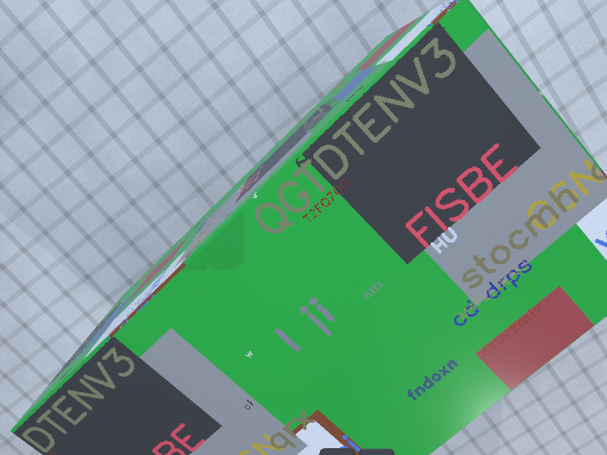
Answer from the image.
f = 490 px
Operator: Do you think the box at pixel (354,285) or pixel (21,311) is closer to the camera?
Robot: The closer one is the box at pixel (354,285).
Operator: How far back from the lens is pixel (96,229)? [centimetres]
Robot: Somewhere near 21.8 cm.
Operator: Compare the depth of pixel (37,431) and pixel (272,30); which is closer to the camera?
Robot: Pixel (37,431) is nearer.
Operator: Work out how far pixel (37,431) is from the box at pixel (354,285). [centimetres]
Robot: Looks like 9.7 cm.
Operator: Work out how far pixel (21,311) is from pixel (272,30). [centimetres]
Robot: They're about 17.0 cm apart.
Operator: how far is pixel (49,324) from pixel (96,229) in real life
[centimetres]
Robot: About 5.3 cm apart.
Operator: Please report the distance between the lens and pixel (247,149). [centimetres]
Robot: Approximately 21.0 cm.
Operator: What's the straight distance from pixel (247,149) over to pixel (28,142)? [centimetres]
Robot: Roughly 9.2 cm.
